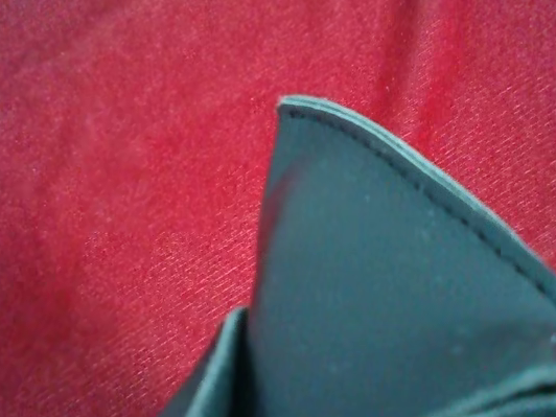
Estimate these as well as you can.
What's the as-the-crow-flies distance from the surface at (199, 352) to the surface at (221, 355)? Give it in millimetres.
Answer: 4mm.
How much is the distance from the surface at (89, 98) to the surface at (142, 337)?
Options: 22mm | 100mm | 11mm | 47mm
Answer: 100mm
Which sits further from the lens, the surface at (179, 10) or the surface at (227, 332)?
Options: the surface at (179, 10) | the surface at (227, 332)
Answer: the surface at (179, 10)
